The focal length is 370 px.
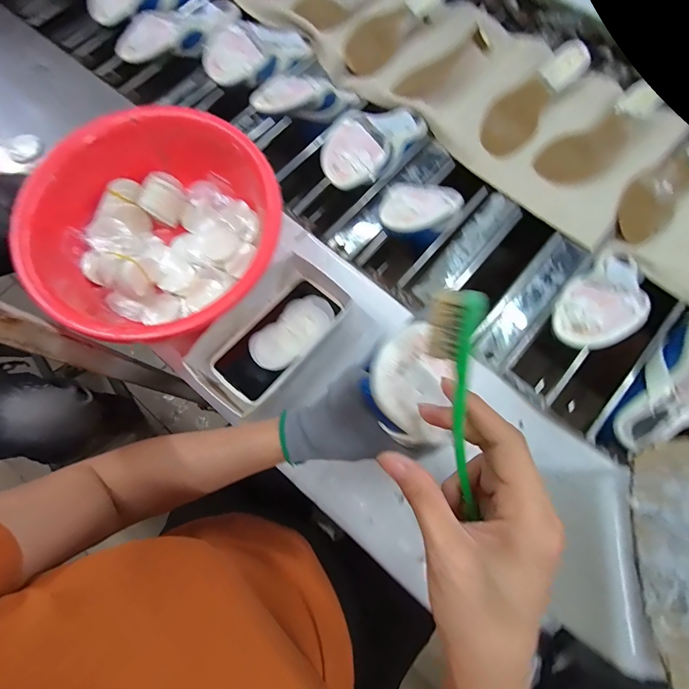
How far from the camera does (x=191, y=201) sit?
20.22 inches

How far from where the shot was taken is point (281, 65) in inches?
24.84

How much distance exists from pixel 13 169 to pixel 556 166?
849 millimetres

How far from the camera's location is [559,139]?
0.60 metres

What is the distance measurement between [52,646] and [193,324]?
262 millimetres

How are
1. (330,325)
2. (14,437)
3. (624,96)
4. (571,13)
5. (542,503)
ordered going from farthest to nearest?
1. (571,13)
2. (624,96)
3. (14,437)
4. (330,325)
5. (542,503)

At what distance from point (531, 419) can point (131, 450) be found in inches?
16.94

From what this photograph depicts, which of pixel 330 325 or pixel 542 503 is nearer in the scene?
pixel 542 503

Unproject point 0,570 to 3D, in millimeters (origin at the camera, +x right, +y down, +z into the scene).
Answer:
(-196, 129, 214)

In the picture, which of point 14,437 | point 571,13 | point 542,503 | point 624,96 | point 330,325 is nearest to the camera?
point 542,503

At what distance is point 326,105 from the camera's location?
58.3 cm

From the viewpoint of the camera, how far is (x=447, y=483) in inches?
8.81

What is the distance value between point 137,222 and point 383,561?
20.01 inches

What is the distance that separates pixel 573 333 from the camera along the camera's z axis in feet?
1.47

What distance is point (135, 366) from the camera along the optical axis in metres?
0.52

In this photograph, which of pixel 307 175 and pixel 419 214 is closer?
pixel 419 214

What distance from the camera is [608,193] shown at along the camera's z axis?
0.57 meters

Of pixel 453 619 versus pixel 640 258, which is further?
pixel 640 258

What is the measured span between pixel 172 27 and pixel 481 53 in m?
0.51

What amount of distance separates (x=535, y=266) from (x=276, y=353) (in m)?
0.40

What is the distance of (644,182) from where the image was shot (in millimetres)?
563

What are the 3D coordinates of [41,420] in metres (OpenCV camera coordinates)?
(-0.427, 0.107, 0.527)

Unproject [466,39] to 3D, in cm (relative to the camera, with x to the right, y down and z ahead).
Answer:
(21.5, -53.7, 65.8)
